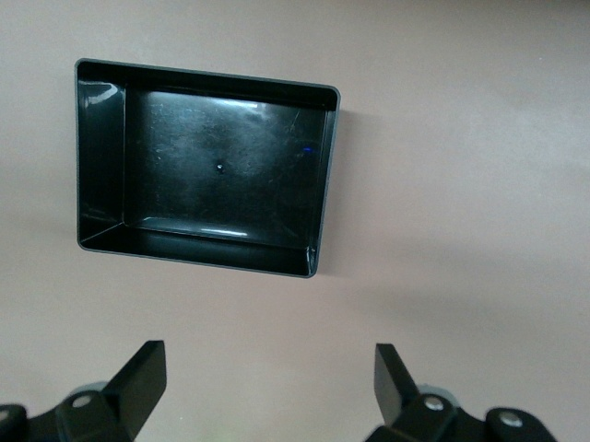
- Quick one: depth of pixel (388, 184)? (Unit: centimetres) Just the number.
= 54
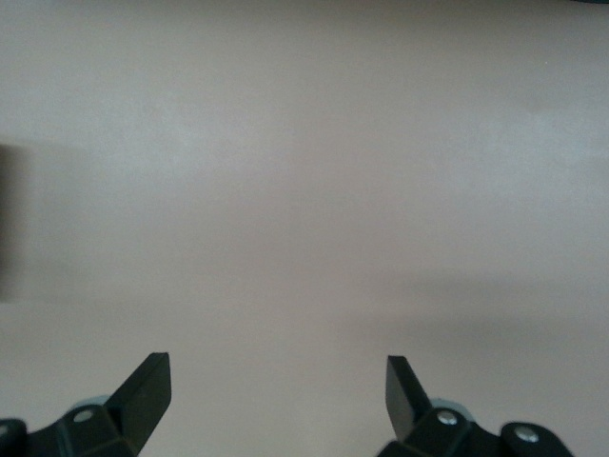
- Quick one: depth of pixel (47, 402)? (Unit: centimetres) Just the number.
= 61
